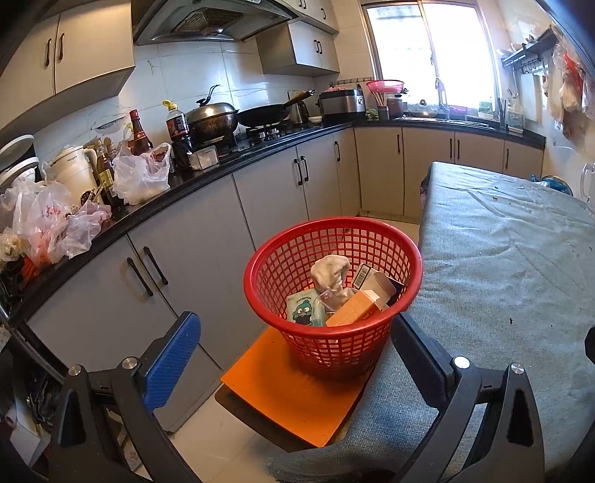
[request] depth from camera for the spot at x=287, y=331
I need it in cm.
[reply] 19.2 cm
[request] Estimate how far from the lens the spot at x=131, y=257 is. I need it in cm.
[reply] 47.7 cm
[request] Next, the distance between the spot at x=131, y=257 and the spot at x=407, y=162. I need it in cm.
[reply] 163.0 cm
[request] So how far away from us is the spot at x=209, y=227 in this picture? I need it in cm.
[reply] 68.1 cm
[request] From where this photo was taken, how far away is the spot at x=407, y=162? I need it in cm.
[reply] 138.5 cm
